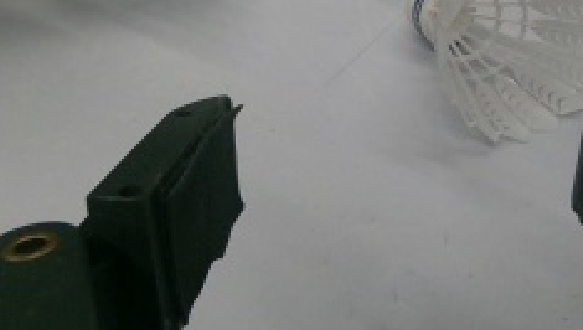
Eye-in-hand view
Q1. Let me know the depth of the surface at [142, 78]. Roughly is fine.
A1. 241 mm

Q2. I need the actual distance from the surface at [408, 294] to the surface at [378, 284], not the on-screen one. Roughly is fine.
A2. 9 mm

Q3. how much behind the surface at [358, 269] is the surface at [137, 38]
Roughly is fine.
A3. 107 mm

Q4. Ranking the surface at [561, 140] and the surface at [408, 294] by distance from the camera, which comes out farther?
A4. the surface at [561, 140]

